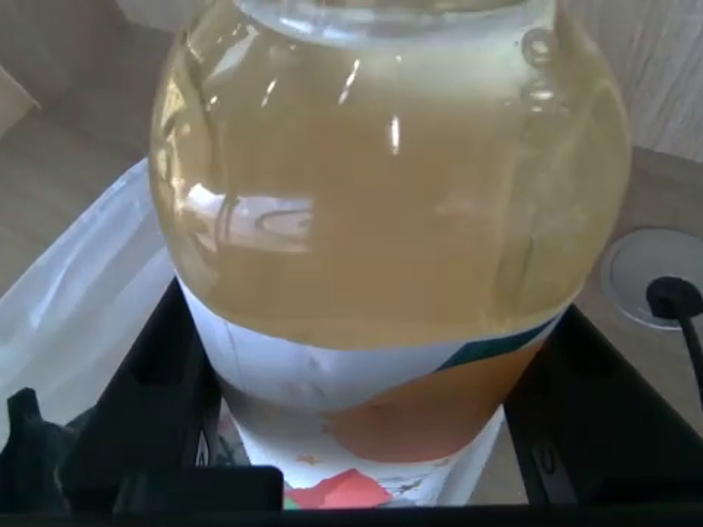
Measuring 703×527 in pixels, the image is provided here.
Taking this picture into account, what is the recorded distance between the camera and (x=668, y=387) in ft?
0.81

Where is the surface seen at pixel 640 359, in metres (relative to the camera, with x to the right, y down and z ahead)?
(0.145, 0.048, 0.254)

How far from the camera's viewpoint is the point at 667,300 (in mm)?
266

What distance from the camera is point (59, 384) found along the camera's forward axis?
0.859 ft

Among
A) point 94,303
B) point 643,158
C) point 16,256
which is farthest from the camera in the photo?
point 16,256

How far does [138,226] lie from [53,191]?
0.791 feet

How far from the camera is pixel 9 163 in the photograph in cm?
46.0

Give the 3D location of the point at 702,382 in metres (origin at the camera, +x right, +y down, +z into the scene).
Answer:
(0.163, 0.056, 0.239)

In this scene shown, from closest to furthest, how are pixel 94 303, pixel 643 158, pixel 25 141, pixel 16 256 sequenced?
1. pixel 94 303
2. pixel 643 158
3. pixel 16 256
4. pixel 25 141

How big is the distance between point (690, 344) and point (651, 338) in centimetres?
1.6

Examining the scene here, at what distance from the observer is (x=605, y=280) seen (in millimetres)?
279

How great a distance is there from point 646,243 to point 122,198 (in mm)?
291

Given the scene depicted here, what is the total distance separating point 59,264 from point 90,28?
1.222 ft

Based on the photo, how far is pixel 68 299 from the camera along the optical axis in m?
0.24

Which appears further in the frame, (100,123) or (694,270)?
(100,123)

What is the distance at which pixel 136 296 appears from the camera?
26.7cm

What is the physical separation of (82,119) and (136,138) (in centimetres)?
8.8

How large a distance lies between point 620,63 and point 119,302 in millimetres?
309

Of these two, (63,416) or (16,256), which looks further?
(16,256)

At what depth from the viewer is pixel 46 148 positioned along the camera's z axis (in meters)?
0.46

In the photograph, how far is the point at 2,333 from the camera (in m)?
0.23

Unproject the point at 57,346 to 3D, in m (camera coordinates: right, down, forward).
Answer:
(-0.163, 0.046, 0.251)

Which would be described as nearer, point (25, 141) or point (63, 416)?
point (63, 416)
